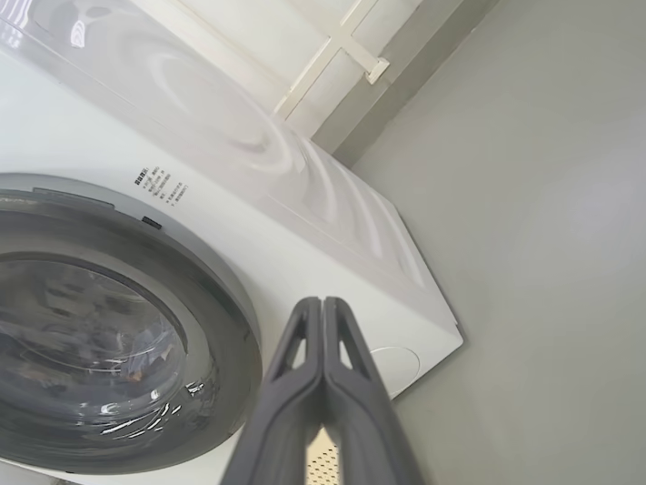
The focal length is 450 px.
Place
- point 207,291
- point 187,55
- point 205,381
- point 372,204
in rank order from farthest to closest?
point 372,204 → point 187,55 → point 205,381 → point 207,291

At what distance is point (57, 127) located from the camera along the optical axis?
407mm

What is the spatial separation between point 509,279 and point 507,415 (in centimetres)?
20.1

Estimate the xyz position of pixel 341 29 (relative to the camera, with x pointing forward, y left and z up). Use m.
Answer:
(1.246, -0.045, 0.574)

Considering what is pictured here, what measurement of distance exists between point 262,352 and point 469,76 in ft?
2.745

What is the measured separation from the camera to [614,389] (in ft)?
1.552

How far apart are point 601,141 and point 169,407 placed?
728mm

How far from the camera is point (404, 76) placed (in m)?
1.206

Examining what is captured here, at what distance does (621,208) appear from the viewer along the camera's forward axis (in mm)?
587

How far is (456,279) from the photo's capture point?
74.8 centimetres

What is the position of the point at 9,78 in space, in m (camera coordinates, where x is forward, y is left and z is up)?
(0.379, 0.270, 0.141)

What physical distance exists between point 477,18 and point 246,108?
730mm

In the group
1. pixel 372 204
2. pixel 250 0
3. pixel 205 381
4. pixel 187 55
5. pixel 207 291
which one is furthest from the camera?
pixel 250 0

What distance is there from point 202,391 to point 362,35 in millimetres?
1168

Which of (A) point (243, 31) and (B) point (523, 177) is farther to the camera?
(A) point (243, 31)

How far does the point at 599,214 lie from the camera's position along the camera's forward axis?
0.607m

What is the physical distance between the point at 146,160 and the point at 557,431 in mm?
528

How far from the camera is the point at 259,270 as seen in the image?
1.698ft

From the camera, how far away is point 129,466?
2.053ft

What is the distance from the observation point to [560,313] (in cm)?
57.4

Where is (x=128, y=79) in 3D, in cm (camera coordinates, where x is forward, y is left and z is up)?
(49.1, 21.3, 17.7)

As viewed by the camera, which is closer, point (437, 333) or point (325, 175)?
point (437, 333)

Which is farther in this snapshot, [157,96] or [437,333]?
[437,333]
